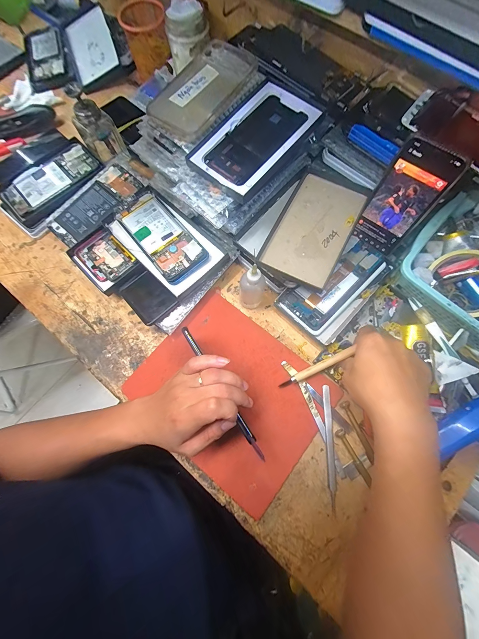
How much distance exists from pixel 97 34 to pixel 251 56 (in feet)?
1.304

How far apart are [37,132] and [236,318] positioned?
532mm

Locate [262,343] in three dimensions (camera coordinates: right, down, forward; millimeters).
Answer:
(34, 36, 389)

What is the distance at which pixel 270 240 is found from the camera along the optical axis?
1.182 feet

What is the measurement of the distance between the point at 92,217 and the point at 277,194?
0.991ft

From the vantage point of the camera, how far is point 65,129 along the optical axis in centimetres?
50.9

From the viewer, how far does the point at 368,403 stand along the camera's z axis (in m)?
0.262

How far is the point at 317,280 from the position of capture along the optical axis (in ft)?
1.105

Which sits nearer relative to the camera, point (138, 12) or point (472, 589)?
point (472, 589)

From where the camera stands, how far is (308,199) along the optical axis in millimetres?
371

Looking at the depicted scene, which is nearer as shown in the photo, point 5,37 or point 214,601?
point 214,601

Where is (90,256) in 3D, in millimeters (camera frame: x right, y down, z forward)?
(-235, -100, 401)

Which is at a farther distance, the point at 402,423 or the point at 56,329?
the point at 56,329

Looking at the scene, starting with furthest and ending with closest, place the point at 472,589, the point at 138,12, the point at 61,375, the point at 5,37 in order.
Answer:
the point at 61,375, the point at 5,37, the point at 138,12, the point at 472,589

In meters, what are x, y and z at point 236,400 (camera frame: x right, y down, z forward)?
(-0.004, 0.090, 0.281)

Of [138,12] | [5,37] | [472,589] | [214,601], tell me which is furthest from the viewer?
[5,37]

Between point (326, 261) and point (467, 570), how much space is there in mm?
435

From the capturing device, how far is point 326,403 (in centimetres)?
35.9

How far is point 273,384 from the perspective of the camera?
36.6cm

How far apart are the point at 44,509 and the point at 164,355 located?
0.207 metres

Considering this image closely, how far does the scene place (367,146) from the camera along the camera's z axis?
13.57 inches

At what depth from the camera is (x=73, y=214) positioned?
41.8 centimetres

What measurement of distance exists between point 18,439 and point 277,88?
22.57 inches
